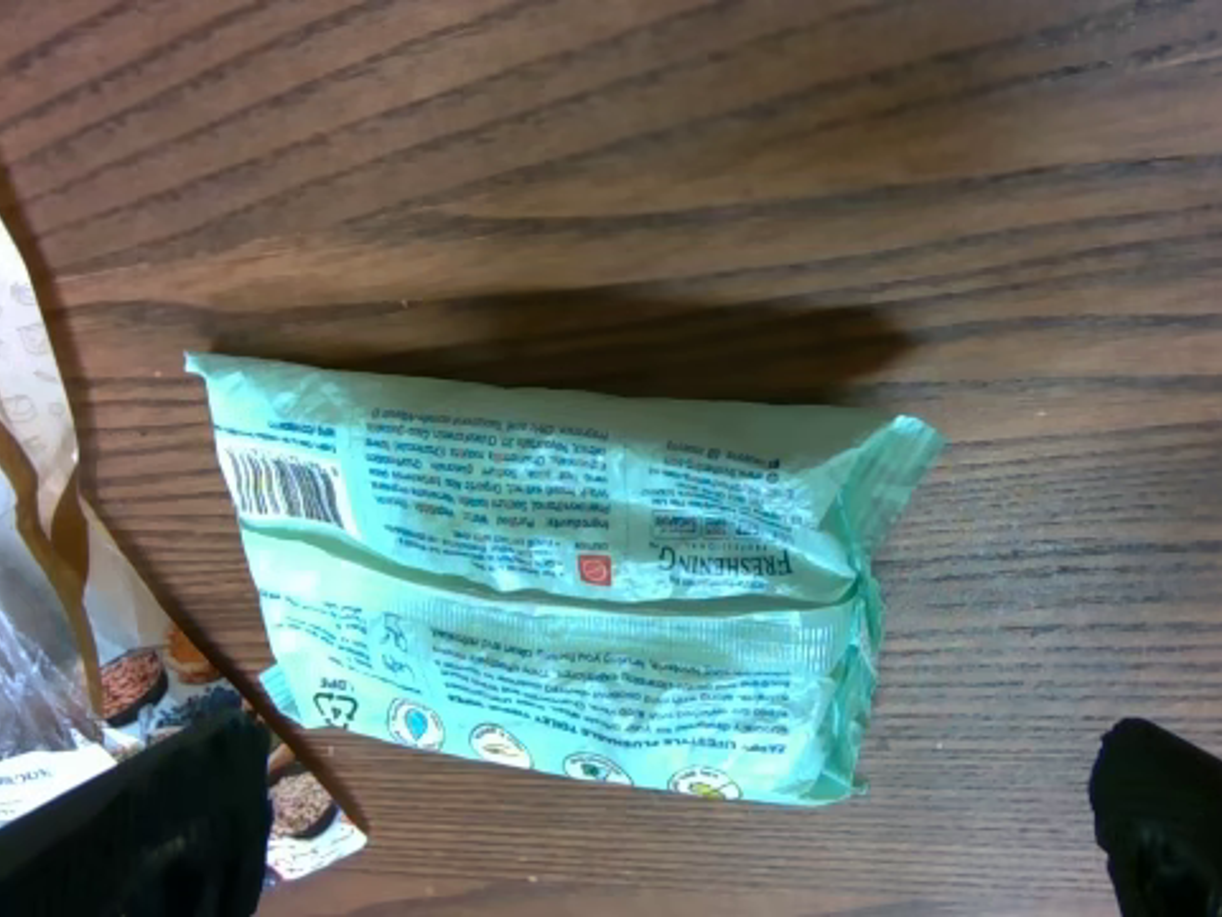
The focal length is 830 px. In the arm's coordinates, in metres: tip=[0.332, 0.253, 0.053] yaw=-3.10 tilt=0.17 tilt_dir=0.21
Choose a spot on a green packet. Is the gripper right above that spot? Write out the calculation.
Green packet: pixel (563, 564)
Spot straight below the gripper: (740, 583)
Offset right in the image ≈ -0.027 m
Offset up in the image ≈ 0.000 m
Image right, in the arm's axes = (cos(yaw), sin(yaw)) = (cos(-3.10), sin(-3.10)) = (-0.999, -0.042)
Image up, in the arm's axes = (-sin(yaw), cos(yaw)) = (0.042, -0.999)
Move = offset right · image right + offset up · image up = -0.027 · (-0.999, -0.042) + 0.000 · (0.042, -0.999) = (0.027, 0.001) m
New position = tip + move = (0.332, 0.253) + (0.027, 0.001) = (0.359, 0.254) m
Length of the move = √(0.027² + 0.001²) = 0.027 m
Lined up (within 0.02 m)? 0.027 ≥ 0.02, so no
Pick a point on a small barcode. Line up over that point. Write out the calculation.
Small barcode: pixel (281, 482)
Spot straight below the gripper: (740, 583)
Offset right in the image ≈ -0.080 m
Offset up in the image ≈ 0.006 m
Image right, in the arm's axes = (cos(yaw), sin(yaw)) = (cos(-3.10), sin(-3.10)) = (-0.999, -0.042)
Image up, in the arm's axes = (-sin(yaw), cos(yaw)) = (0.042, -0.999)
Move = offset right · image right + offset up · image up = -0.080 · (-0.999, -0.042) + 0.006 · (0.042, -0.999) = (0.080, -0.003) m
New position = tip + move = (0.332, 0.253) + (0.080, -0.003) = (0.412, 0.250) m
Length of the move = √(0.080² + (-0.003)²) = 0.080 m
Already lined up (within 0.02 m)? 0.080 ≥ 0.02, so no
